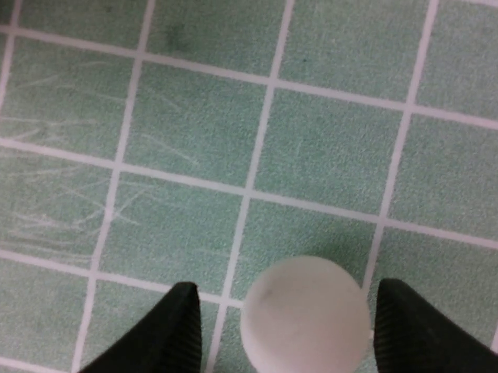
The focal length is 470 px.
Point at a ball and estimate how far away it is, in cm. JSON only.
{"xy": [305, 311], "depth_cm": 13.3}
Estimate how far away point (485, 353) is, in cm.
8.1
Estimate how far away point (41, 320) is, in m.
0.174
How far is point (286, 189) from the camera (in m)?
0.167
